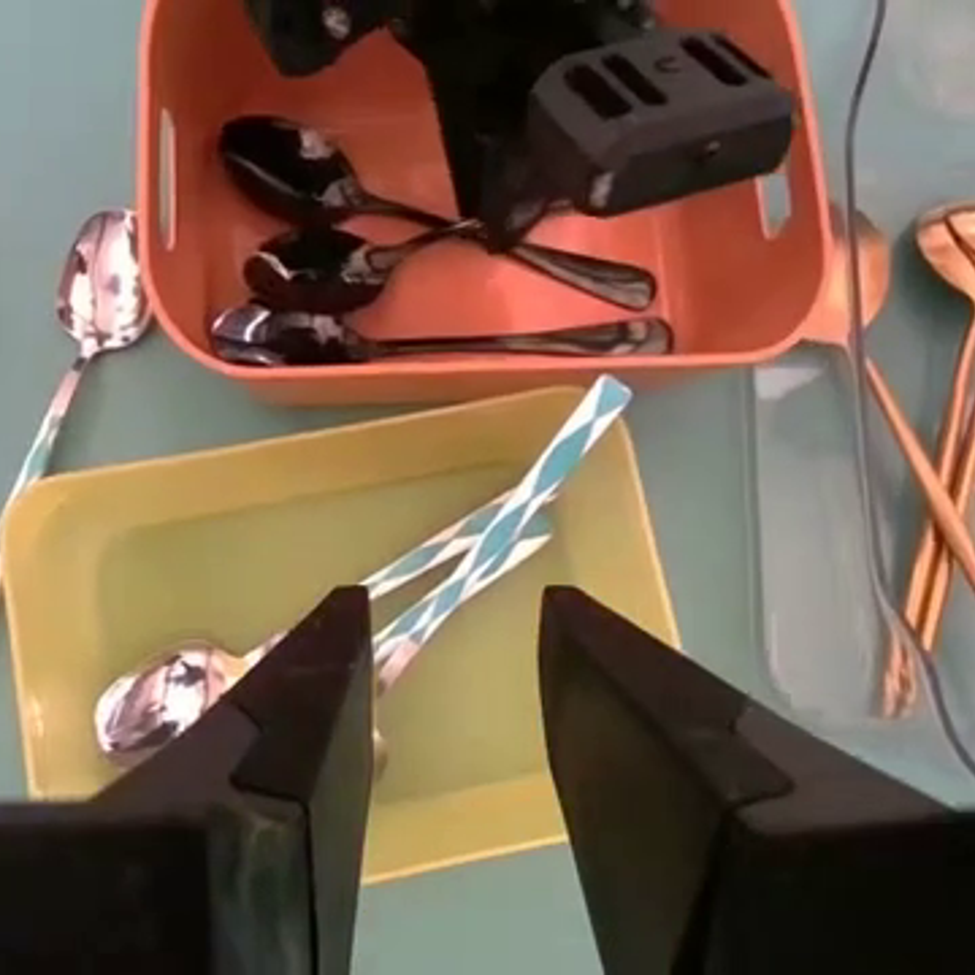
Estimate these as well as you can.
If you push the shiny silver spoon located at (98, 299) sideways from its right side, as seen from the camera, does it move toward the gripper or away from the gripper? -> away from the gripper
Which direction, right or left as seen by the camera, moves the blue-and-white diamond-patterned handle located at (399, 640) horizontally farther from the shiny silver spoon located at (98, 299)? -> right
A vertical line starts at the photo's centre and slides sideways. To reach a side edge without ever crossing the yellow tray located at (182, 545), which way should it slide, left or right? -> right
